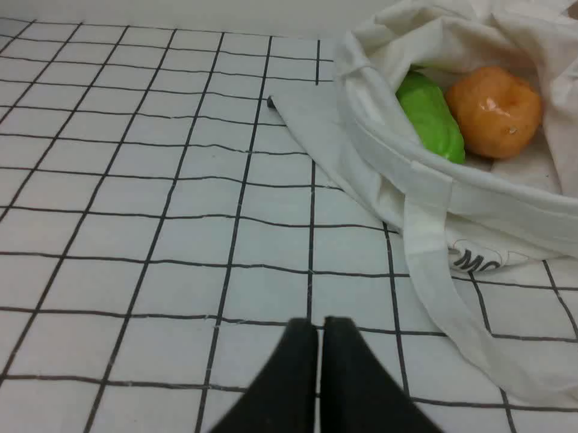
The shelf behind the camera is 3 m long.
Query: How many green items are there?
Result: There is one green item.
Query: Compare the depth of pixel (470,354) and pixel (338,58). Which is farther? Tell me briefly.
Result: It's pixel (338,58).
Query: Of pixel (327,293) and pixel (154,406), which has the smaller depth? Tell me briefly.
Result: Pixel (154,406).
Query: Nearer to camera: the bag at (500,205), or pixel (30,59)? Tell me briefly.
Result: The bag at (500,205) is closer.
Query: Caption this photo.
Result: A white cloth bag lies on a surface marked with a dark grid.
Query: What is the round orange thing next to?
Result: It is next to a green object.
Query: Say how far the bag at (500,205) is from pixel (338,58). Measure in cm. Tell me briefly.
Result: Best guess: 13.0 cm.
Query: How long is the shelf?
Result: 3 m
